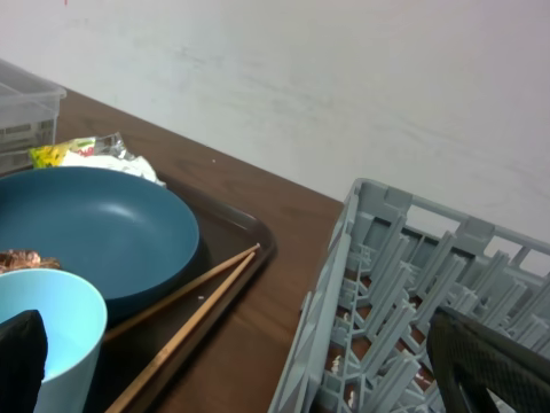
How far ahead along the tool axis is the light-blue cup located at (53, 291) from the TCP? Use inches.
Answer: 4.1 inches.
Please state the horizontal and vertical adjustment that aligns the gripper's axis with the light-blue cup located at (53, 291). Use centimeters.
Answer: You'd move 11.0 centimeters to the left and 6.6 centimeters down.
